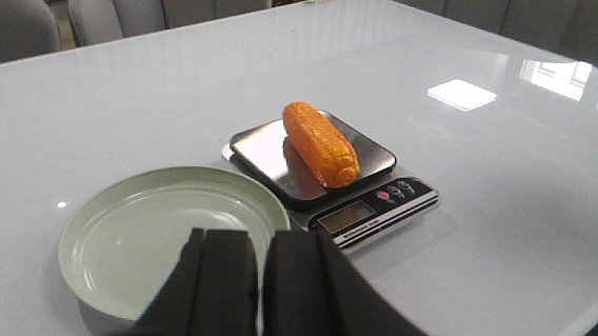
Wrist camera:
If the gripper is at the image centre, which way, right or left, must it move in the image to reach the plate at [119, 250]?
=> left
A vertical line starts at the photo's centre and slides sideways. To reach a side edge without ever crossing the plate at [119, 250], which way should it slide, right or left?
=> right
